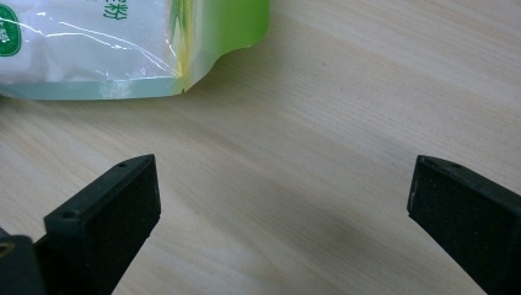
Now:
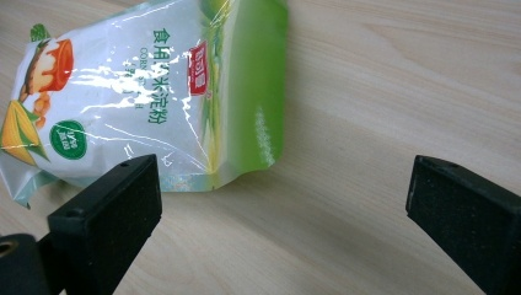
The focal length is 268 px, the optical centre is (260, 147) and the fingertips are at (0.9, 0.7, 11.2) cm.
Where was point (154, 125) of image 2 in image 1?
[111, 21]
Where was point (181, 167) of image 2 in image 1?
[144, 70]
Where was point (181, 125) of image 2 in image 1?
[145, 24]
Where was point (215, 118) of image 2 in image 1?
[186, 15]
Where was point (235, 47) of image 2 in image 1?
out of view
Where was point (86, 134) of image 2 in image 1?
[20, 25]
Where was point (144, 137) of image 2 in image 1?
[98, 32]
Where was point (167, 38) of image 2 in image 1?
out of view
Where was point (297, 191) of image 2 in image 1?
[275, 105]
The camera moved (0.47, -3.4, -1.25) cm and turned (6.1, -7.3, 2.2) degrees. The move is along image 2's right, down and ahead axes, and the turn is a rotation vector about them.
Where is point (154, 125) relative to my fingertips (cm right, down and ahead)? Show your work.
Match in image 1: (111, 21)
Lens distortion: small
Corrected for the turn = (111, 21) rotated by (-6.1, 7.3, -2.2) degrees = (154, 65)
Disparity in y = 65 − 125 = -60 px
Pixels from centre = 65 − 147 = -82 px
Depth = (focal length × move down − pixels from centre × move ahead) ÷ disparity = (268 × (-3.4) − (-82) × (-1.25)) ÷ (-60) = (-911.2 − 102.5) ÷ (-60) = -1013.7 ÷ (-60) = 16.9 cm
Right of the camera = (x − centre x) × depth ÷ focal length = (154 − 260) × 16.9 ÷ 268 = -6.7 cm
Down from the camera = (y − centre y) × depth ÷ focal length = (125 − 147) × 16.9 ÷ 268 = -1.4 cm
From the fingertips = (right, down, depth) − fingertips = (-6.7, -1.4, 16.9) − (0.9, 0.7, 11.2) = (-7.6, -2.1, 5.7) cm
If I closed now, would that point be between the fingertips? no
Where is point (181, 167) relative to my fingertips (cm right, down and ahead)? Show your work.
Match in image 1: (144, 70)
Lens distortion: small
Corrected for the turn = (144, 70) rotated by (-6.1, 7.3, -2.2) degrees = (183, 106)
Disparity in y = 106 − 167 = -61 px
Pixels from centre = 106 − 147 = -41 px
Depth = (focal length × move down − pixels from centre × move ahead) ÷ disparity = (268 × (-3.4) − (-41) × (-1.25)) ÷ (-61) = (-911.2 − 51.25) ÷ (-61) = -962.45 ÷ (-61) = 15.8 cm
Right of the camera = (x − centre x) × depth ÷ focal length = (181 − 260) × 15.8 ÷ 268 = -4.7 cm
Down from the camera = (y − centre y) × depth ÷ focal length = (167 − 147) × 15.8 ÷ 268 = 1.2 cm
From the fingertips = (right, down, depth) − fingertips = (-4.7, 1.2, 15.8) − (0.9, 0.7, 11.2) = (-5.6, 0.5, 4.6) cm
If I closed now, would that point be between the fingertips? no
